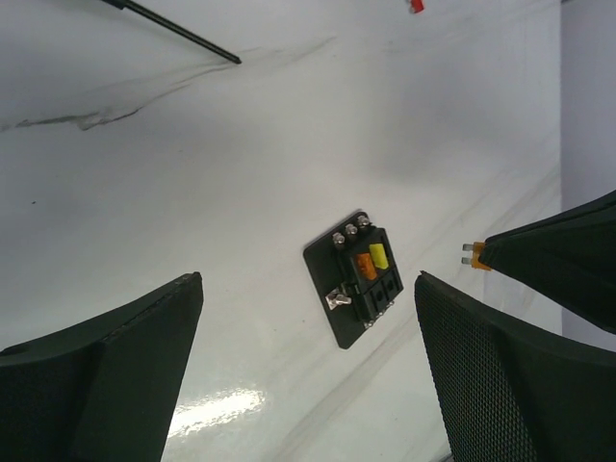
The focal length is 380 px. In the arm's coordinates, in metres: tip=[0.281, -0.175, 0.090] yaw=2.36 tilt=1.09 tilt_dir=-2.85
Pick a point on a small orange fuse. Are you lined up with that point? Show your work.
Small orange fuse: at (364, 260)
Going straight down, the gripper lands at: (197, 266)
Error right in the picture ≈ 0.111 m
Error up in the picture ≈ 0.000 m
Picture right, in the arm's axes = (cos(yaw), sin(yaw)) = (cos(2.36), sin(2.36)) = (-0.710, 0.704)
Picture up, in the arm's axes = (-sin(yaw), cos(yaw)) = (-0.704, -0.710)
Move = error right · picture right + error up · picture up = 0.111 · (-0.710, 0.704) + 0.000 · (-0.704, -0.710) = (-0.079, 0.078) m
New position = tip + move = (0.281, -0.175) + (-0.079, 0.078) = (0.202, -0.097) m
Length of the move = √((-0.079)² + 0.078²) = 0.111 m
Lined up (within 0.02 m)? 0.111 ≥ 0.02, so no
